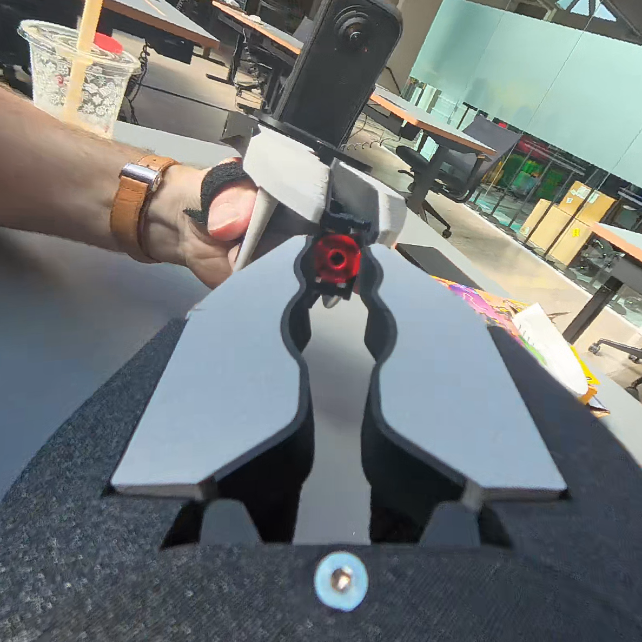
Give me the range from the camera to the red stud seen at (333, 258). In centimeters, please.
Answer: Relative to the camera, the red stud seen at (333, 258) sits at a depth of 13.3cm.
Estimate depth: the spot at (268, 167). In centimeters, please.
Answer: The range from the camera to the spot at (268, 167) is 14.8cm.
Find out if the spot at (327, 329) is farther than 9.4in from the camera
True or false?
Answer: True.
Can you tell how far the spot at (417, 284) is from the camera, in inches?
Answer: The camera sees the spot at (417, 284) at a depth of 4.1in.
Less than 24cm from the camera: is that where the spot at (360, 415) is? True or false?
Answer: False.
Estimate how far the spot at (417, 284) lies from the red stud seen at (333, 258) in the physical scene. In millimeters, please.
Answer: From the red stud seen at (333, 258) to the spot at (417, 284) it is 36mm.
